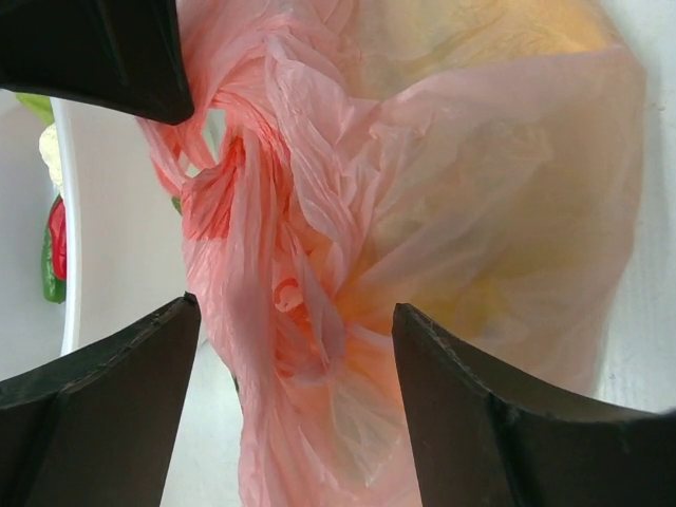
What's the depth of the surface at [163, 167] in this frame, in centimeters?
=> 19.2 centimeters.
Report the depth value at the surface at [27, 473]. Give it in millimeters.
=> 59 millimeters.
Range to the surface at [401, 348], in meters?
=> 0.135 meters.
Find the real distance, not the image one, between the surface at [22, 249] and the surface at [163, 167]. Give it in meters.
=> 0.431 meters.
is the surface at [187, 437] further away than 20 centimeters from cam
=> Yes.
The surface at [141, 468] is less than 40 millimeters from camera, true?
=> No.
